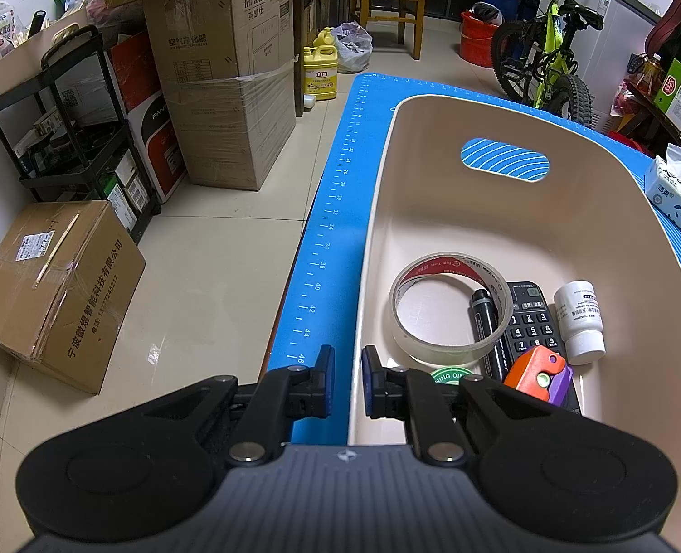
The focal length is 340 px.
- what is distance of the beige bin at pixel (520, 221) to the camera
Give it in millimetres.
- Around 277 millimeters
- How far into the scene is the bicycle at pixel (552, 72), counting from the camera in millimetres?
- Around 683 millimeters
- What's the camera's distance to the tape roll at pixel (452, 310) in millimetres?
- Around 250 millimeters
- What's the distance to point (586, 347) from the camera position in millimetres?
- Around 194 millimeters
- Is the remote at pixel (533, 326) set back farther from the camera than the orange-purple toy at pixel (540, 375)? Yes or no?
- Yes
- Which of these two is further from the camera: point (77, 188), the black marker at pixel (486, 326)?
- Point (77, 188)
